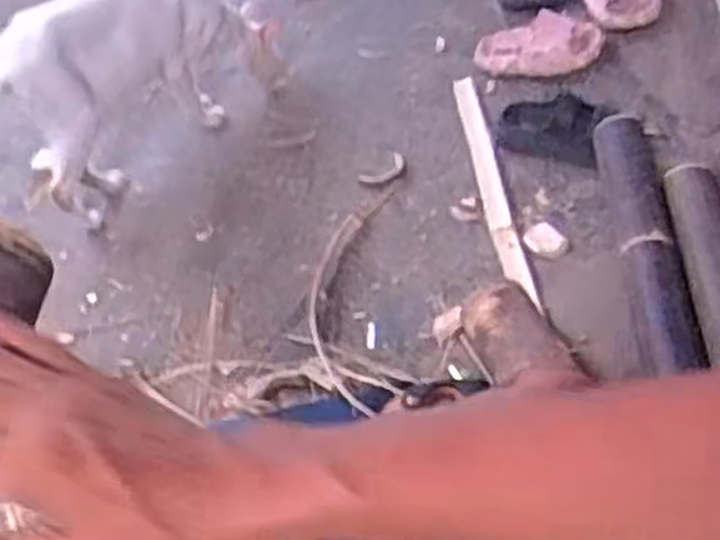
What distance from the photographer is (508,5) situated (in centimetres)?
143.4

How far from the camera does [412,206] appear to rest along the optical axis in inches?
46.84

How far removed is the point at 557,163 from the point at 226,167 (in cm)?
44.6

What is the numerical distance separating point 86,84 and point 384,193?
1.295 feet

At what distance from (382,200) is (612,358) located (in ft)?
1.244

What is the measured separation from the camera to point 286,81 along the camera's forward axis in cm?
142.2

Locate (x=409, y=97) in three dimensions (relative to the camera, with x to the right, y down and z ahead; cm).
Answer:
(7.2, -24.3, 135.4)

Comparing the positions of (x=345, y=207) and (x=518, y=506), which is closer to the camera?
(x=518, y=506)

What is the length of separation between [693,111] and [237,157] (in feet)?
1.997

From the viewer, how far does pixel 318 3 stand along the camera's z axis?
1568mm

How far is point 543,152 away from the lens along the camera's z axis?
1.224 metres

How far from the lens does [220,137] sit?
135.0 cm

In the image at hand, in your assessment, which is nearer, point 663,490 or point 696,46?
point 663,490

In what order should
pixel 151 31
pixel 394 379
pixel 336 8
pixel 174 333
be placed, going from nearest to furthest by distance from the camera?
pixel 394 379 < pixel 174 333 < pixel 151 31 < pixel 336 8

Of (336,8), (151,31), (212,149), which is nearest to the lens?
(151,31)

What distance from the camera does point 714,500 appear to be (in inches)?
14.60

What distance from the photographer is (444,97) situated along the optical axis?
4.411 feet

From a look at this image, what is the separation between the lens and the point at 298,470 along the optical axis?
38.7cm

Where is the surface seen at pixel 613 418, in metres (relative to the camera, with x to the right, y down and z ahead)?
(0.106, 0.062, 0.382)

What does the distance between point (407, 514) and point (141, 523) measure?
0.109 m

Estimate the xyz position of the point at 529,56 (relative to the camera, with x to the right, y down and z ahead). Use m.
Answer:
(0.239, -0.296, 1.332)

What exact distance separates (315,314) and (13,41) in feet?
1.530

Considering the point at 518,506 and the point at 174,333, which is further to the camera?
the point at 174,333
